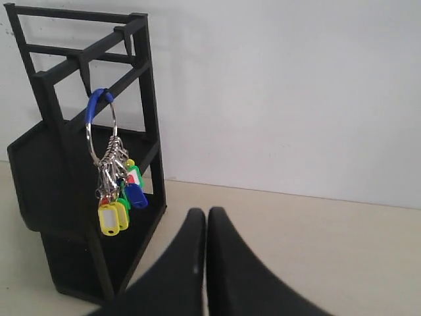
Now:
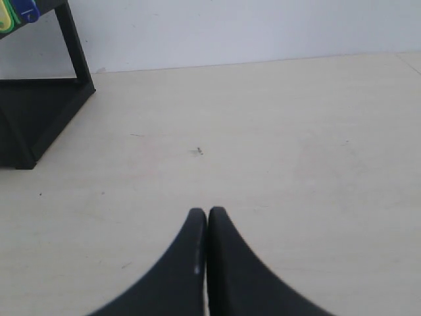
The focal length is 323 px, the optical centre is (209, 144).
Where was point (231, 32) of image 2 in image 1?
[296, 171]
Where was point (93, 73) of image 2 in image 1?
[164, 179]
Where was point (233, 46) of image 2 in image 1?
[297, 181]
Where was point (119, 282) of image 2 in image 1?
out of view
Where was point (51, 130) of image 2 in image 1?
[132, 266]
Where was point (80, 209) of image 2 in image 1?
out of view
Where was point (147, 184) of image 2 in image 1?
out of view
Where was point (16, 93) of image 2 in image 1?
hidden
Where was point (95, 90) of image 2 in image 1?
[166, 207]
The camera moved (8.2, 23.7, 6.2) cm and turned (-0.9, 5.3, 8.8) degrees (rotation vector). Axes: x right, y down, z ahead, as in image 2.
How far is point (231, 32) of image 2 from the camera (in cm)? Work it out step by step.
In image 1: (296, 171)
Lens distortion: small
Corrected for the turn = (296, 171) rotated by (0.9, -5.3, -8.8) degrees = (267, 154)
Disparity in y = 154 - 32 = 122 px
Pixels from centre = 154 - 144 = 10 px
Depth = (focal length * move down - pixels from centre * move ahead) / disparity = (323 * 23.7 - 10 * 6.2) / 122 = (7655.1 - 62) / 122 = 7593.1 / 122 = 62.2 cm
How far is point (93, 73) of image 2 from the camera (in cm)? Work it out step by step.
In image 1: (164, 179)
Lens distortion: small
Corrected for the turn = (164, 179) rotated by (0.9, -5.3, -8.8) degrees = (139, 183)
Disparity in y = 183 - 73 = 110 px
Pixels from centre = 183 - 144 = 39 px
Depth = (focal length * move down - pixels from centre * move ahead) / disparity = (323 * 23.7 - 39 * 6.2) / 110 = (7655.1 - 241.8) / 110 = 7413.3 / 110 = 67.4 cm
